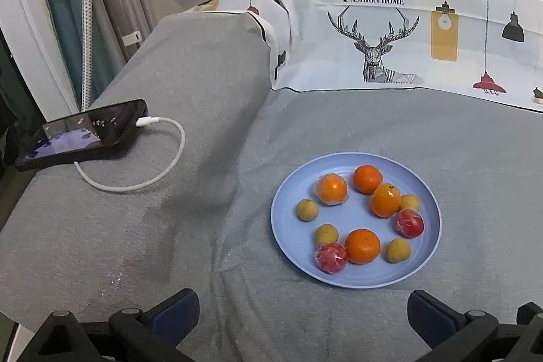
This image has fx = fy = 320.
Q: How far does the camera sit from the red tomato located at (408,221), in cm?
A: 34.8 cm
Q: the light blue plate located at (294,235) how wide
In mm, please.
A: 198 mm
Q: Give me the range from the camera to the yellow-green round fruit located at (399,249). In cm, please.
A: 33.2 cm
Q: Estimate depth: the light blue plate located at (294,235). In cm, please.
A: 36.5 cm
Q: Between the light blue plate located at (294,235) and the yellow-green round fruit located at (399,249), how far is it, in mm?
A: 119 mm
